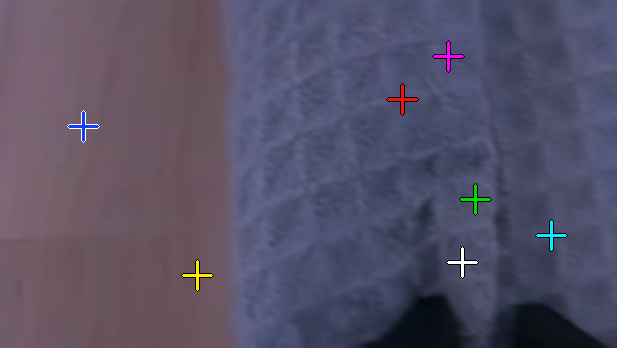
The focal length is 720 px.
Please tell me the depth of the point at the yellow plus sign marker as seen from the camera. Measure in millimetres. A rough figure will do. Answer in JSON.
{"answer_mm": 133}
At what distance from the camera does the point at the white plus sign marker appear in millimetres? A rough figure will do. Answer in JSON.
{"answer_mm": 98}
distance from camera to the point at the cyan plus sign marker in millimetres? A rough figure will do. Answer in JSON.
{"answer_mm": 106}
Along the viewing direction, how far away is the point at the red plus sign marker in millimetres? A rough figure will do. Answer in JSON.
{"answer_mm": 104}
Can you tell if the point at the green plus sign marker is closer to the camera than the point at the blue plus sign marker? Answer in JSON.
{"answer": true}
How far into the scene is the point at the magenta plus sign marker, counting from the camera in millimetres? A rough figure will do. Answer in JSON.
{"answer_mm": 104}
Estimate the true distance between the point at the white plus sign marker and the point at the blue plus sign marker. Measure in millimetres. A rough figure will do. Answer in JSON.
{"answer_mm": 85}
